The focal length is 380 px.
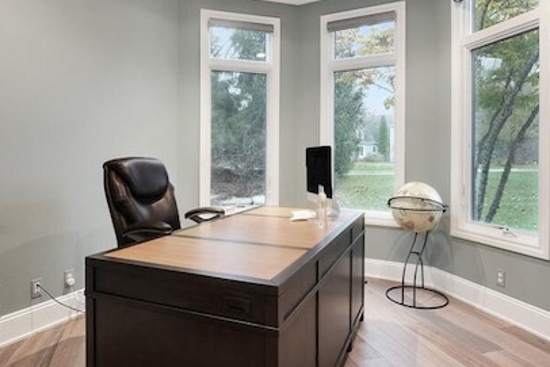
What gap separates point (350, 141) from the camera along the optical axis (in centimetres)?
405

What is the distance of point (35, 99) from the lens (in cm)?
252

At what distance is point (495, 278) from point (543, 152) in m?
1.03

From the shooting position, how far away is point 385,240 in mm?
3852

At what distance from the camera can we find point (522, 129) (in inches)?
112

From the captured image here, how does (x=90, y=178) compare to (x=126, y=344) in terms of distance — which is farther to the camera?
(x=90, y=178)

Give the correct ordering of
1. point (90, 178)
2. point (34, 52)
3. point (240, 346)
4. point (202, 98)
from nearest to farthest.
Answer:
point (240, 346) < point (34, 52) < point (90, 178) < point (202, 98)

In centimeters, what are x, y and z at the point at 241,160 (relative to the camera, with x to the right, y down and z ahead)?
(-37, -26, 415)

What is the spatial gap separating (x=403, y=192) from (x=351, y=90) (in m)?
1.34

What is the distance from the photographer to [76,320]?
9.30 feet

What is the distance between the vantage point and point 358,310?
102 inches

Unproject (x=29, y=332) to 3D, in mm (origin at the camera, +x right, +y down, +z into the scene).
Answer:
(-1636, 983, 2545)

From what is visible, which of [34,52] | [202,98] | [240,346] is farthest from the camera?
[202,98]

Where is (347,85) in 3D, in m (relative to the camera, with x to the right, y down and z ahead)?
(0.77, -1.05, 4.01)

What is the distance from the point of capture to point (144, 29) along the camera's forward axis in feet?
11.1

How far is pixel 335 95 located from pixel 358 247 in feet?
6.73

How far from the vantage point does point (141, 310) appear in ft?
4.56

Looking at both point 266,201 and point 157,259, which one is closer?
point 157,259

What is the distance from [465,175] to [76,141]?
3.19m

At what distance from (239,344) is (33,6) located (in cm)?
260

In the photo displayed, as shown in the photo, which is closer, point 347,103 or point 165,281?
point 165,281

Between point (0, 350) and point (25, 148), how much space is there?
1262 mm

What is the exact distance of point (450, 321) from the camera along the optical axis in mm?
2874
